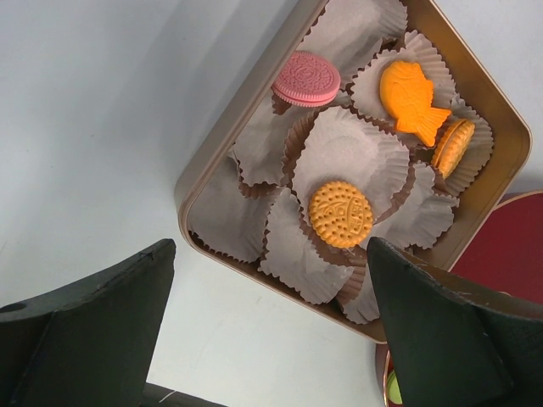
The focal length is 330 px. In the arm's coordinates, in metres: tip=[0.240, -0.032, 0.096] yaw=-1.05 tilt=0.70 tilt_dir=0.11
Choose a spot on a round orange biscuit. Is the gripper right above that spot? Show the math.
Round orange biscuit: at (340, 211)
Where the gripper would land: (236, 207)
Offset right in the image ≈ 0.073 m
Offset up in the image ≈ -0.007 m
Image right, in the arm's axes = (cos(yaw), sin(yaw)) = (cos(-1.05), sin(-1.05)) = (0.498, -0.867)
Image up, in the arm's axes = (-sin(yaw), cos(yaw)) = (0.867, 0.498)
Move = offset right * image right + offset up * image up = 0.073 * (0.498, -0.867) + (-0.007) * (0.867, 0.498) = (0.030, -0.067) m
Target = tip + move = (0.240, -0.032) + (0.030, -0.067) = (0.270, -0.099) m
Length of the move = sqrt(0.030^2 + (-0.067)^2) = 0.073 m
Lined up (within 0.02 m)? 0.073 >= 0.02, so no
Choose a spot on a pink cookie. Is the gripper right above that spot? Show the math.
Pink cookie: at (308, 80)
Where the gripper would land: (236, 207)
Offset right in the image ≈ 0.043 m
Offset up in the image ≈ 0.078 m
Image right, in the arm's axes = (cos(yaw), sin(yaw)) = (cos(-1.05), sin(-1.05)) = (0.498, -0.867)
Image up, in the arm's axes = (-sin(yaw), cos(yaw)) = (0.867, 0.498)
Move = offset right * image right + offset up * image up = 0.043 * (0.498, -0.867) + 0.078 * (0.867, 0.498) = (0.089, 0.002) m
Target = tip + move = (0.240, -0.032) + (0.089, 0.002) = (0.329, -0.030) m
Length of the move = sqrt(0.089^2 + 0.002^2) = 0.089 m
Lined up (within 0.02 m)? 0.089 >= 0.02, so no
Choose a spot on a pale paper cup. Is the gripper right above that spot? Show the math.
Pale paper cup: at (291, 259)
Where the gripper would land: (236, 207)
Offset right in the image ≈ 0.038 m
Offset up in the image ≈ -0.040 m
Image right, in the arm's axes = (cos(yaw), sin(yaw)) = (cos(-1.05), sin(-1.05)) = (0.498, -0.867)
Image up, in the arm's axes = (-sin(yaw), cos(yaw)) = (0.867, 0.498)
Move = offset right * image right + offset up * image up = 0.038 * (0.498, -0.867) + (-0.040) * (0.867, 0.498) = (-0.016, -0.053) m
Target = tip + move = (0.240, -0.032) + (-0.016, -0.053) = (0.224, -0.085) m
Length of the move = sqrt((-0.016)^2 + (-0.053)^2) = 0.055 m
Lined up (within 0.02 m)? 0.055 >= 0.02, so no
